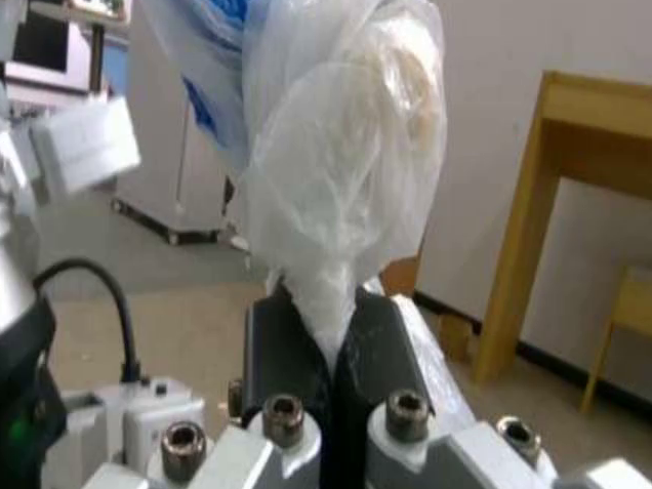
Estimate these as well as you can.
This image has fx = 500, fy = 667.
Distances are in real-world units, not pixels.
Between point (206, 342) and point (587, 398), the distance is 4.1 feet.
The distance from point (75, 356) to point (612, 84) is 5.3 feet.
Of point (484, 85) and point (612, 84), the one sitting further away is point (484, 85).
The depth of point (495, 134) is 7.0 feet.
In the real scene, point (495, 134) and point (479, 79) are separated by 0.6 feet, point to point.
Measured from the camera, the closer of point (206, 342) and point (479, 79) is point (206, 342).
